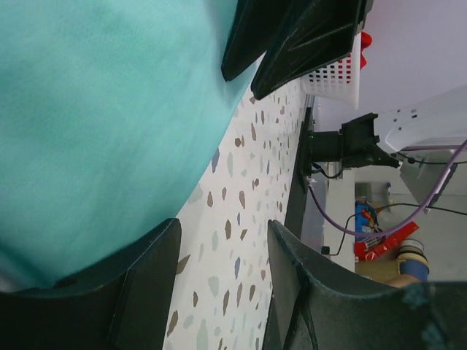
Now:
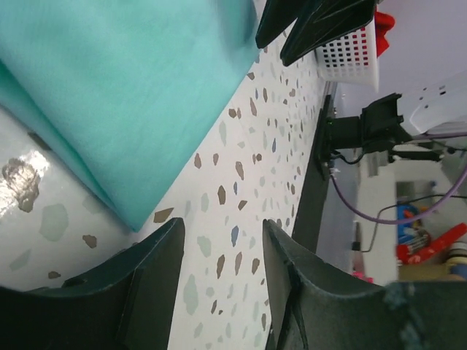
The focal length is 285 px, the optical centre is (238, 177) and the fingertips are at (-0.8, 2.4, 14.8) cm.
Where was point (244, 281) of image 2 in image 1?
[243, 310]
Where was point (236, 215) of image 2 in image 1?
[239, 246]
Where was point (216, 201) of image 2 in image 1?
[223, 237]
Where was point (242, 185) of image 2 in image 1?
[244, 214]
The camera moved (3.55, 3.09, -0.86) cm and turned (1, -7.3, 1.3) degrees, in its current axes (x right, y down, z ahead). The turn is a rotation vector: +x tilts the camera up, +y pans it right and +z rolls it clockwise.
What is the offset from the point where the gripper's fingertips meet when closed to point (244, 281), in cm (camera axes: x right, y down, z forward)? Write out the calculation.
In image 1: (243, 310)
Lens distortion: small
Without the rotation = (243, 310) rotated by (-1, 7.3, -1.3) degrees = (283, 317)
Parallax in x = 283 − 244 = 39 px
Pixels from centre = 283 − 238 = 45 px
Depth = (focal length × move right − pixels from centre × move ahead) / parallax = (285 × 3.55 − 45 × (-0.86)) / 39 = (1011.75 − (-38.7)) / 39 = 1050.45 / 39 = 26.9 cm
Right of the camera = (x − centre x) × depth / focal length = (244 − 238) × 26.9 / 285 = 0.6 cm
Down from the camera = (y − centre y) × depth / focal length = (281 − 177) × 26.9 / 285 = 9.8 cm
From the fingertips = (right, down, depth) − fingertips = (0.6, 9.8, 26.9) − (-0.8, 2.4, 14.8) = (1.4, 7.4, 12.1) cm
Would the fingertips close on that exact spot? no
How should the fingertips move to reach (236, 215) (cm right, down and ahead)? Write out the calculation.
In image 1: (239, 246)
Lens distortion: small
Without the rotation = (239, 246) rotated by (-1, 7.3, -1.3) degrees = (277, 251)
Parallax in x = 277 − 236 = 41 px
Pixels from centre = 277 − 238 = 39 px
Depth = (focal length × move right − pixels from centre × move ahead) / parallax = (285 × 3.55 − 39 × (-0.86)) / 41 = (1011.75 − (-33.54)) / 41 = 1045.29 / 41 = 25.5 cm
Right of the camera = (x − centre x) × depth / focal length = (236 − 238) × 25.5 / 285 = -0.2 cm
Down from the camera = (y − centre y) × depth / focal length = (215 − 177) × 25.5 / 285 = 3.4 cm
From the fingertips = (right, down, depth) − fingertips = (-0.2, 3.4, 25.5) − (-0.8, 2.4, 14.8) = (0.6, 1.0, 10.7) cm
Would the fingertips close on that exact spot? no
